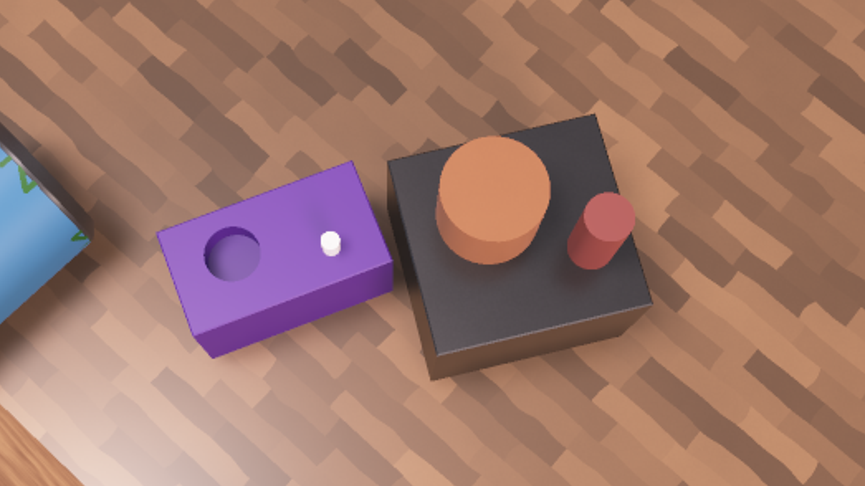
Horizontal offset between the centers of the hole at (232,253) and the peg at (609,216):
10.6cm
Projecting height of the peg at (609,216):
3.0cm
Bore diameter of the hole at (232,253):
1.7cm
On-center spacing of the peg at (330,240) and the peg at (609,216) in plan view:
7.6cm
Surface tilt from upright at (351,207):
90 deg
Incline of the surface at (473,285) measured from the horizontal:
0 deg
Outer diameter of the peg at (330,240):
0.6cm
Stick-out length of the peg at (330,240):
0.7cm
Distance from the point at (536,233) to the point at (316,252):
6.6cm
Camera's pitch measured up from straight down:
16 deg
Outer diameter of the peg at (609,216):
1.4cm
